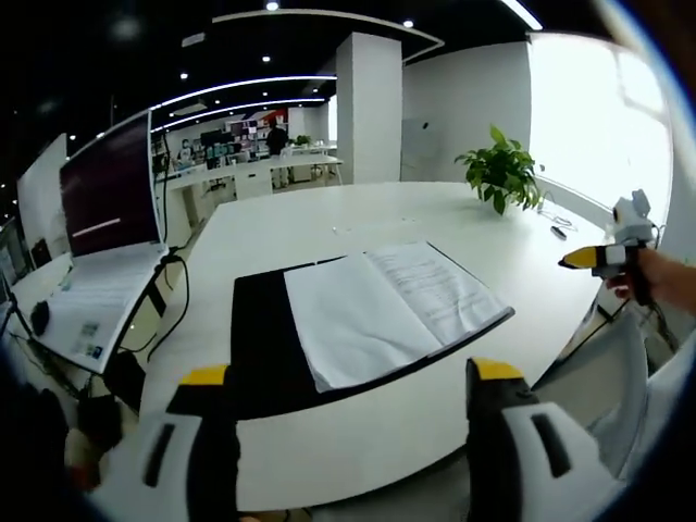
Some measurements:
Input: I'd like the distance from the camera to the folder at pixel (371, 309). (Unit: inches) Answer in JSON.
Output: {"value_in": 14.8}
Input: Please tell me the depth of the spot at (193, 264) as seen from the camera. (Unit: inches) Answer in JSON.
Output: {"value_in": 20.1}
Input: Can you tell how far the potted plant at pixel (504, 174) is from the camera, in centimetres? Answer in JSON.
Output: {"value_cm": 73.3}
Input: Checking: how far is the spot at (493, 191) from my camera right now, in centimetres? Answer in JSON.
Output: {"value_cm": 77.4}
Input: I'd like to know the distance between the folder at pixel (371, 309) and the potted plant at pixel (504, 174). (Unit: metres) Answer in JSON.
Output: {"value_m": 0.816}
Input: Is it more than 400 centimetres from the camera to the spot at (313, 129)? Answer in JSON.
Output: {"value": true}
